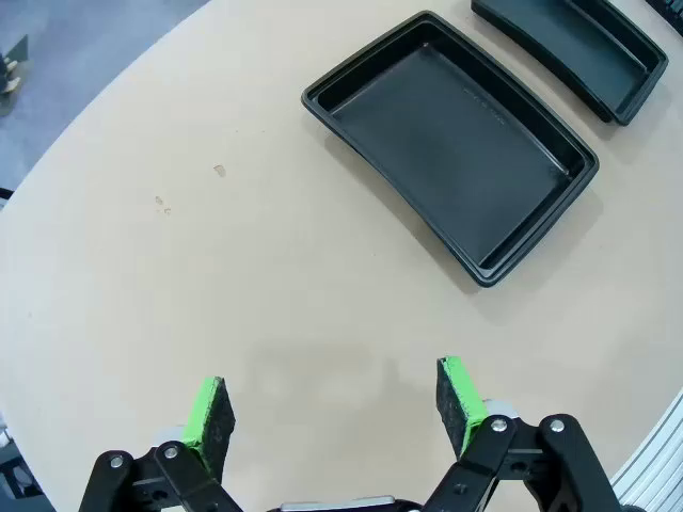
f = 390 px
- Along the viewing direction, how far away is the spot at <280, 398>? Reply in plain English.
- Close to 0.258 m.
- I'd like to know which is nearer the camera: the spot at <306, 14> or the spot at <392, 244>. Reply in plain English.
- The spot at <392, 244> is closest.
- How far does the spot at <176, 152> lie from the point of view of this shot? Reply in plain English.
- Depth: 0.299 m.
